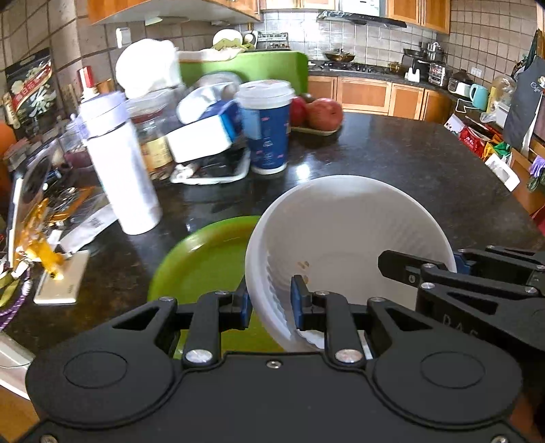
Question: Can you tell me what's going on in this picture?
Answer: A black gripper is at a white bowl over a green plate on a dark, cluttered kitchen counter, with wooden cabinets and a stove in the background.

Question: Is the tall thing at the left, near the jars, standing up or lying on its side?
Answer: Standing upright

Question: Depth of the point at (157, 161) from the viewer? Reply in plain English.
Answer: The distance from the camera to the point at (157, 161) is 39.3 cm.

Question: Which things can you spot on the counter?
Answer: There is a white bowl, a green plate, a white bottle, a lidded paper cup, jars, red fruit and assorted clutter.

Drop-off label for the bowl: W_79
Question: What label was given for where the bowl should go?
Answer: W_79

